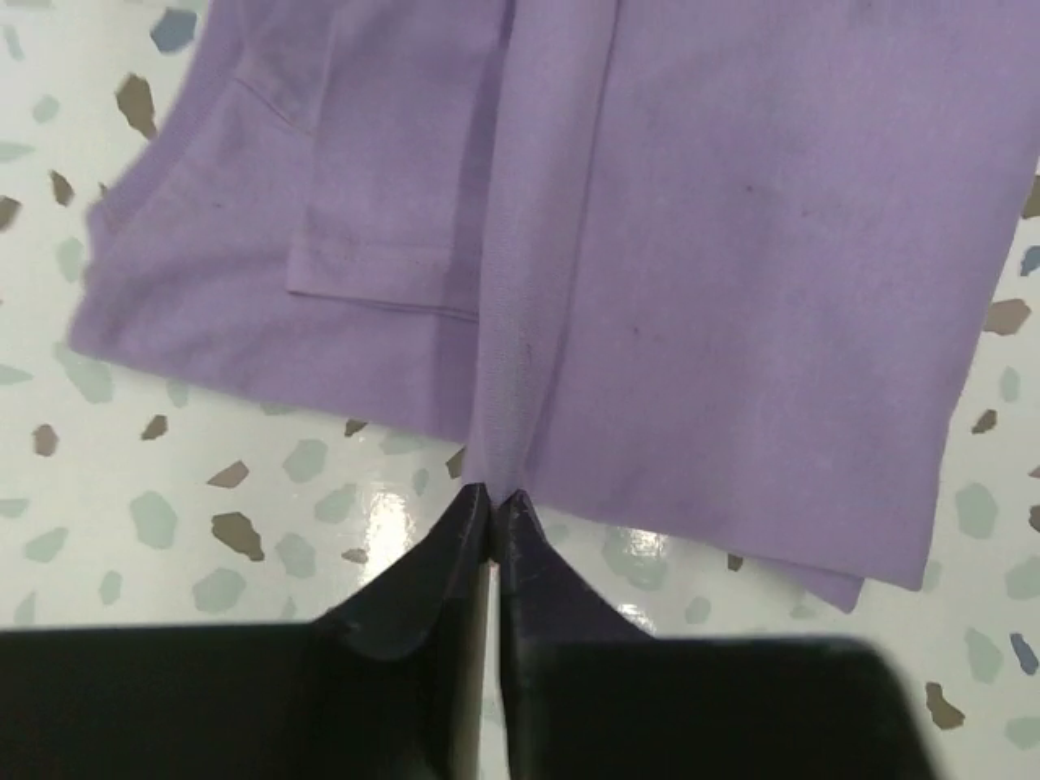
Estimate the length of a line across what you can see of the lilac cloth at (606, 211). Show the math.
Physical size ≈ 27.0 cm
Opposite edges: (182, 94), (983, 316)
Size in the image = sqrt((983 - 182)^2 + (316 - 94)^2) = 831 px
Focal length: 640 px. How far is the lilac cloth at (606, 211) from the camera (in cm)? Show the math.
Depth = focal length * physical size / size in the image = 640 * 27.0 / 831 = 20.8 cm
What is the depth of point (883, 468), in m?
0.210
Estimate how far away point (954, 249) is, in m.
0.212
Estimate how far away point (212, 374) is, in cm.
19.9
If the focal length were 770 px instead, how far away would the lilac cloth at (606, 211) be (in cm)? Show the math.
Depth = focal length * physical size / size in the image = 770 * 27.0 / 831 = 25.0 cm
